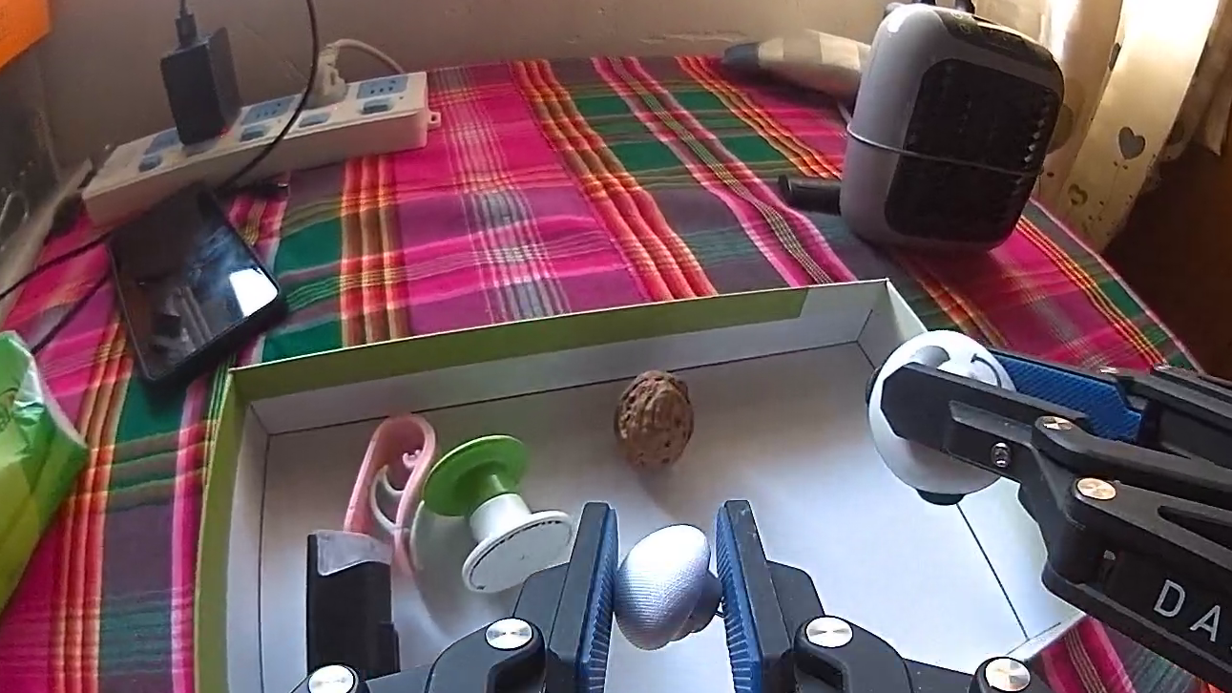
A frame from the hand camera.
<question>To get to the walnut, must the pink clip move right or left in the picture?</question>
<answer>right</answer>
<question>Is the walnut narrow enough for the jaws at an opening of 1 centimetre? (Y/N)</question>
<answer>N</answer>
